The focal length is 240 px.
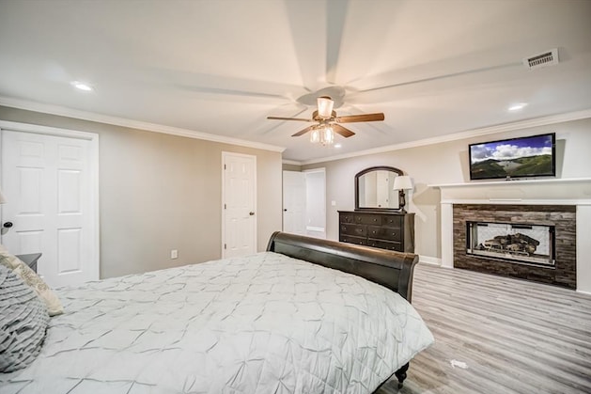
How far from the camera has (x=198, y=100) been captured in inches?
113

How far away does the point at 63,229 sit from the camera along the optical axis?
3104 mm

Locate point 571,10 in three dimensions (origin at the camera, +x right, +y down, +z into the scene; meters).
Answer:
(1.79, -1.21, 1.57)

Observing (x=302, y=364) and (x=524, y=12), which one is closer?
(x=302, y=364)

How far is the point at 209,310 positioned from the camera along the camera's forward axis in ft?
4.24

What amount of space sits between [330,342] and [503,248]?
14.2 feet

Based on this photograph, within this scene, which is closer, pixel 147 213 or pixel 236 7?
pixel 236 7

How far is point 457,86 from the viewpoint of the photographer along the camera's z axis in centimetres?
256

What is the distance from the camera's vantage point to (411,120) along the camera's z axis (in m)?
3.63

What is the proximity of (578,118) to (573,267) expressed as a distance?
6.81 feet

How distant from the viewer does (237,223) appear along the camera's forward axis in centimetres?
471

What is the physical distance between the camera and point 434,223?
4701 millimetres

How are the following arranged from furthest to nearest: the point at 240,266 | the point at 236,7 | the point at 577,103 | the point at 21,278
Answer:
1. the point at 577,103
2. the point at 240,266
3. the point at 236,7
4. the point at 21,278

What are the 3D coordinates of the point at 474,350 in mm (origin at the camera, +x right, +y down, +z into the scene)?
(1513, 1293, 2025)

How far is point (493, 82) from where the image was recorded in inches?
97.6

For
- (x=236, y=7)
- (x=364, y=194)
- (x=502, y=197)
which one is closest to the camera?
(x=236, y=7)

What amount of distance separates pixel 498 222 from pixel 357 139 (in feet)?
8.97

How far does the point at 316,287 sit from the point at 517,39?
2.38 m

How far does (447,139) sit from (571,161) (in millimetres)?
1624

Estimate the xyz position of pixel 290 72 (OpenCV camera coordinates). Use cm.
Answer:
(-4, -114, 222)

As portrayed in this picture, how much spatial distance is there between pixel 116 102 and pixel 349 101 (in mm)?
2794

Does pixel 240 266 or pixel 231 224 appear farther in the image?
pixel 231 224

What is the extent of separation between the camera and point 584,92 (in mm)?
2762
